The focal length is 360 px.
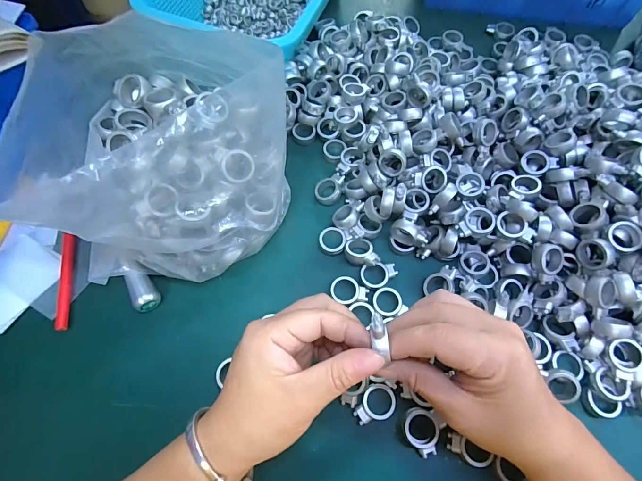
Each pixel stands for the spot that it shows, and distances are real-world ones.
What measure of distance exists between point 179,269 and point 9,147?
13.4cm

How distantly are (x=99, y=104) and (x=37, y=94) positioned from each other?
0.04 m

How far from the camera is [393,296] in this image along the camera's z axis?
31.3cm

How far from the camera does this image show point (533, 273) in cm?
30.8

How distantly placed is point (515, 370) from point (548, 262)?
6.37 inches

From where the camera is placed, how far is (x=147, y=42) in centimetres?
25.7

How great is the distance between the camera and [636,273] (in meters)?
0.28

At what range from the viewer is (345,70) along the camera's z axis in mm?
411

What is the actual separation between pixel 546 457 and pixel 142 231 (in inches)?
11.46

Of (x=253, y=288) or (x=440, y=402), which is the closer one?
(x=440, y=402)

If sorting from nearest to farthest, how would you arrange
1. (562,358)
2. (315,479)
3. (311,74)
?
(315,479) < (562,358) < (311,74)

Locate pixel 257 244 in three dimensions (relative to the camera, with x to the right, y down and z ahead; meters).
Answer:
(-0.055, 0.003, 0.318)

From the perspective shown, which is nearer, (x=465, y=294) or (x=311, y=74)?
(x=465, y=294)

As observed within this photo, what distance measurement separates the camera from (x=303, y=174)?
38.3 cm

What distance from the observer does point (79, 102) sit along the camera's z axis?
0.897 ft

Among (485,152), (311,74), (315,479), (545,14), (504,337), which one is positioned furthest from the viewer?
(545,14)

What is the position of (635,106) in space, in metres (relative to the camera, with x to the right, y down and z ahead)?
(0.292, -0.124, 0.323)

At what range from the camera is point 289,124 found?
0.38 meters

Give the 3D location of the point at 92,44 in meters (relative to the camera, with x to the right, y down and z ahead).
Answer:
(-0.159, -0.137, 0.257)

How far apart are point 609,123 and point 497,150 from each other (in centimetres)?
10.0

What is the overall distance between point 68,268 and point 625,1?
2.280 ft

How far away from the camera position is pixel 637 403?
26.8cm
